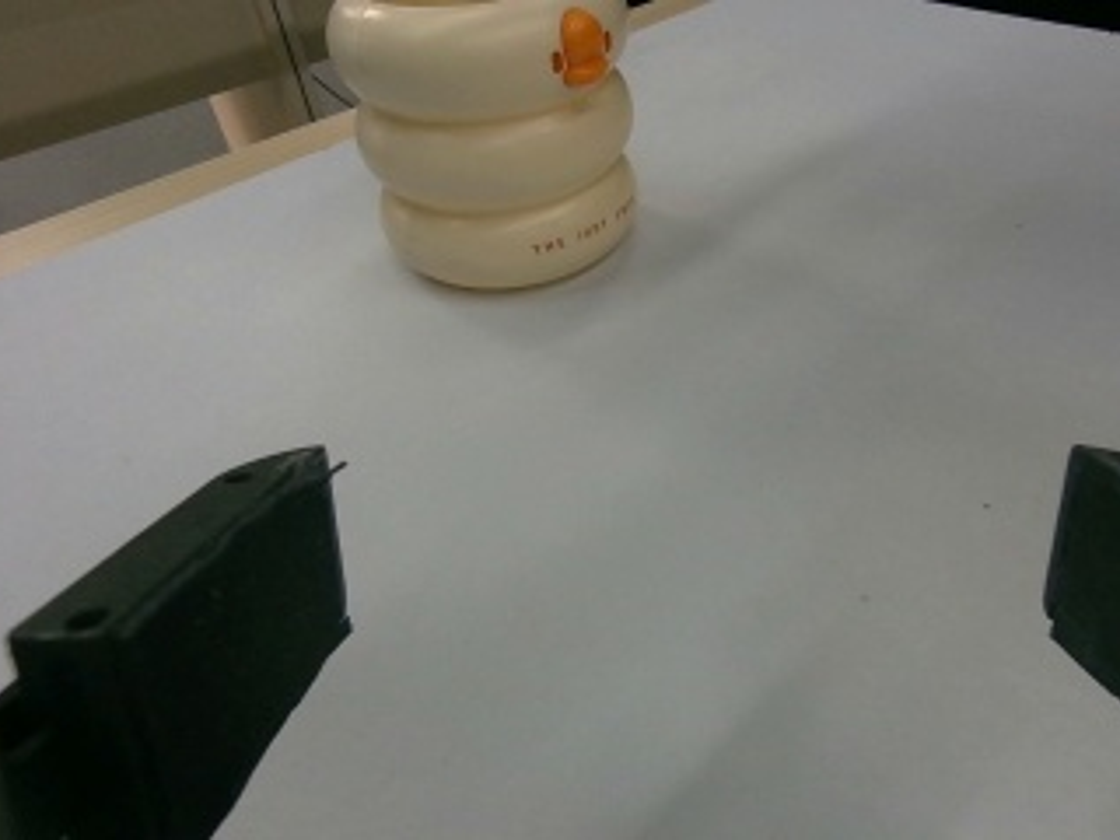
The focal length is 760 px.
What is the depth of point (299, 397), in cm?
25.7
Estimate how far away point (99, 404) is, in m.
0.260
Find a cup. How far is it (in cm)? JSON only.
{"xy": [505, 159], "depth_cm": 25.3}
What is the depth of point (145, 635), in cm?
6.1
